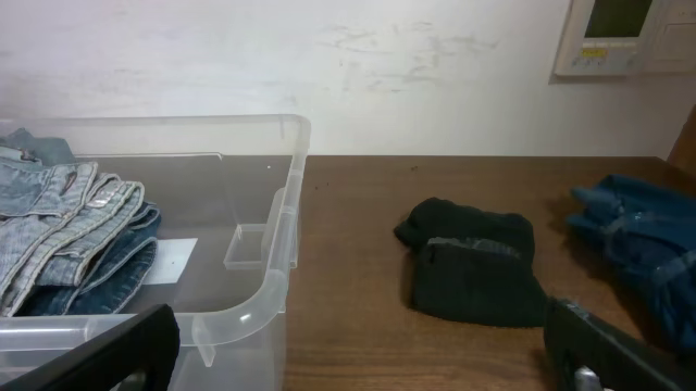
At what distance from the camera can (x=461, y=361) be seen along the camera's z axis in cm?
27.3

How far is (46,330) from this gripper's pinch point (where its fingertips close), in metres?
0.136

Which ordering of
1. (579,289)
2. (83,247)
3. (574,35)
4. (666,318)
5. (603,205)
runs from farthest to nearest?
1. (574,35)
2. (603,205)
3. (579,289)
4. (666,318)
5. (83,247)

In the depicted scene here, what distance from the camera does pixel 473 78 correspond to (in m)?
0.574

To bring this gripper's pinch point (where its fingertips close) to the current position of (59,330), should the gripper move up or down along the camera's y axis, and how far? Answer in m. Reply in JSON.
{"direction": "down", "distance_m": 0.022}

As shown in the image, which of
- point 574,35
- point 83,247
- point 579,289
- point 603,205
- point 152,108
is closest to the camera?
point 83,247

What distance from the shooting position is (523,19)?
1.741ft

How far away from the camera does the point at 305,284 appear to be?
13.65 inches

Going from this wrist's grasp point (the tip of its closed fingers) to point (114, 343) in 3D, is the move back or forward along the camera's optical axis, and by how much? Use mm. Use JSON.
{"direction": "back", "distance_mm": 25}

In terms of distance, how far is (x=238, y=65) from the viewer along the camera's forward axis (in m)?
0.561

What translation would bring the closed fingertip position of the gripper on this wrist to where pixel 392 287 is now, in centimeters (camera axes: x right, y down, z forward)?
(4.6, 5.6, 24.9)

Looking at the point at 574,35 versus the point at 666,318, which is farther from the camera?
the point at 574,35

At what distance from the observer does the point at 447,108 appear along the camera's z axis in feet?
1.956

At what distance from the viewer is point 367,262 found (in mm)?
377

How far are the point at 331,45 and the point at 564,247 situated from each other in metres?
0.427

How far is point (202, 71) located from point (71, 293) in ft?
1.358

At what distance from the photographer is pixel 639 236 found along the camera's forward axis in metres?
0.331

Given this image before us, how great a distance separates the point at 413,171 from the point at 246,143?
292mm

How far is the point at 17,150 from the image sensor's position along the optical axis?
0.335 m

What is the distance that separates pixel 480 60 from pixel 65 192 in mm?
567

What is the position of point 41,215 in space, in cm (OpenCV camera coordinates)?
(-23.7, 1.7, 27.3)

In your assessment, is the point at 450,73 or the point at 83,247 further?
the point at 450,73

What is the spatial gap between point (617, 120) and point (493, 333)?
0.527 meters

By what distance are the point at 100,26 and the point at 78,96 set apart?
0.415 feet

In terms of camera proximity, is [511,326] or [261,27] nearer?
[511,326]

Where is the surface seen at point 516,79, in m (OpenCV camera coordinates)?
(0.280, -0.187, 0.574)

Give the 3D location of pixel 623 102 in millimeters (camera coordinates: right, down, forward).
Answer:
(472, -155, 591)
